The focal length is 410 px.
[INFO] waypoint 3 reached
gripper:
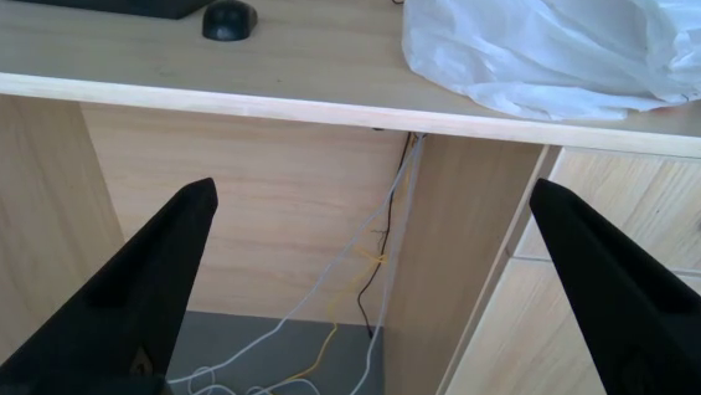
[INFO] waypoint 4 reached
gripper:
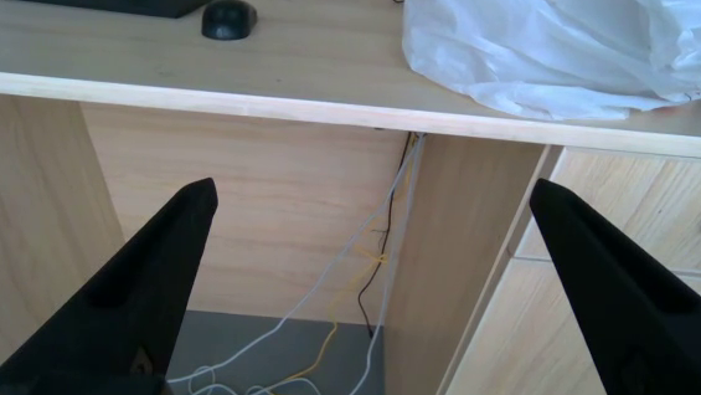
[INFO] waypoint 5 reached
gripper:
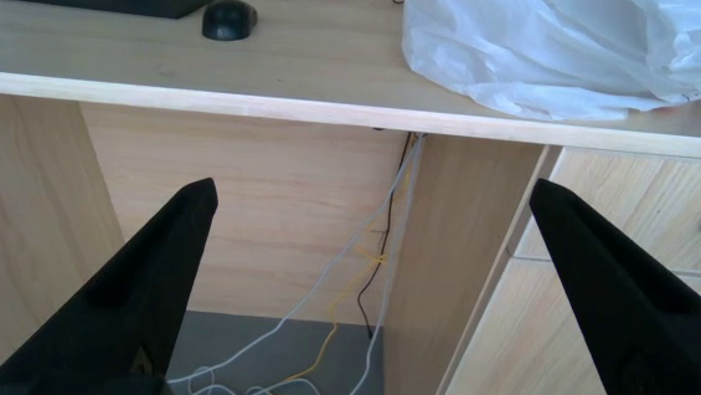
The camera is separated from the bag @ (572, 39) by 29.8 centimetres.
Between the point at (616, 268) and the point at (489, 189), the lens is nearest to the point at (616, 268).
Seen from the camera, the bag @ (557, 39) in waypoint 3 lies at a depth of 30.3 centimetres.
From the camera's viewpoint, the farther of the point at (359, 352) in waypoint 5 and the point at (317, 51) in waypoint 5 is the point at (359, 352) in waypoint 5.
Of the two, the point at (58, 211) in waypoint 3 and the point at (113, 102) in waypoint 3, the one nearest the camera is the point at (113, 102) in waypoint 3.
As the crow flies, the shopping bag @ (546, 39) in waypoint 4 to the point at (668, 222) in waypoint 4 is 22.8 centimetres.
